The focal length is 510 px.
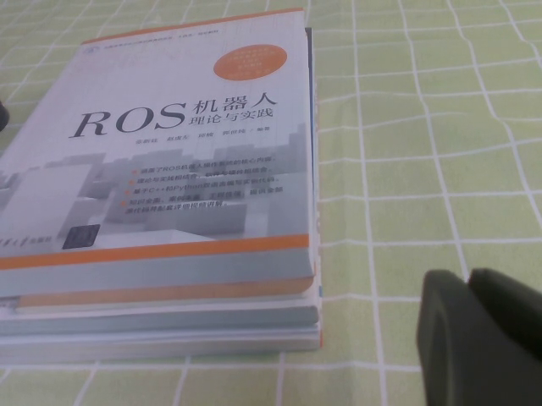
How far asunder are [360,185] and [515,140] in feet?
0.34

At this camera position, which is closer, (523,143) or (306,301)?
(306,301)

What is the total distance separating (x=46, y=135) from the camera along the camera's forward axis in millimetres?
308

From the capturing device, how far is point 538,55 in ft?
1.31

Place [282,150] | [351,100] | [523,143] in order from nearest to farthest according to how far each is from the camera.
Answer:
[282,150]
[523,143]
[351,100]

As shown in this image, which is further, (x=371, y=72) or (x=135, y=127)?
(x=371, y=72)

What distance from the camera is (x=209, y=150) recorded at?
0.883 ft

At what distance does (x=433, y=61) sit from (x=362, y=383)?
289 mm

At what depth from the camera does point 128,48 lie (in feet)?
1.27

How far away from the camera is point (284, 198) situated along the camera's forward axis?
0.23m

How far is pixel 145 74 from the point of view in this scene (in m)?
0.35

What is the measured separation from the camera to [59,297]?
233 millimetres

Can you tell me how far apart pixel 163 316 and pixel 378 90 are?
0.25 m

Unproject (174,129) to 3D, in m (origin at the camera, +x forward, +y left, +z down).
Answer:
(0.290, 0.051, -0.045)

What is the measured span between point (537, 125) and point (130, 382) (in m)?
0.29

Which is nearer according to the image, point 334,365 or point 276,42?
point 334,365

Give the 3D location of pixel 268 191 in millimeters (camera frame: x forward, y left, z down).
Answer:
(235, -2, -8)

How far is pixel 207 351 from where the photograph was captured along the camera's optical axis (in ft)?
0.81

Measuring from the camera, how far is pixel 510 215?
0.925ft

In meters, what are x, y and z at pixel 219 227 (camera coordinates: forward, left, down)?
(0.223, 0.019, 0.008)

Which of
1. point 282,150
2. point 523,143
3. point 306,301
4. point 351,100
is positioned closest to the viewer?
point 306,301

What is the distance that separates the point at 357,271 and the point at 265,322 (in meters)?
0.07

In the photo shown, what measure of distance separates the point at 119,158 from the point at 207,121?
0.05m
